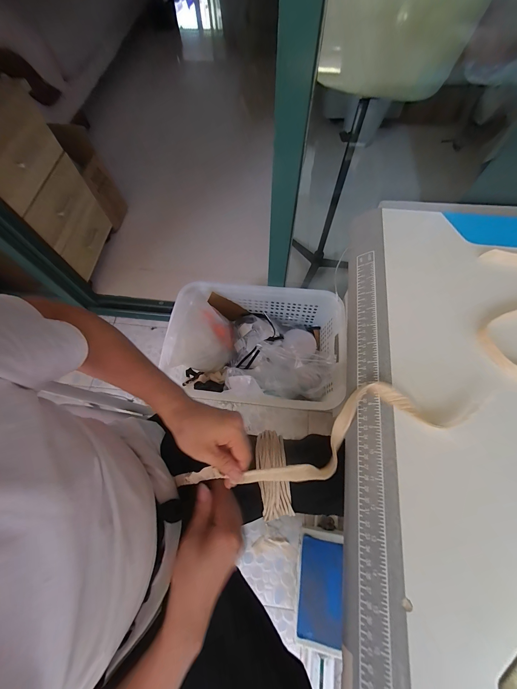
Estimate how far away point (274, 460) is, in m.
0.396
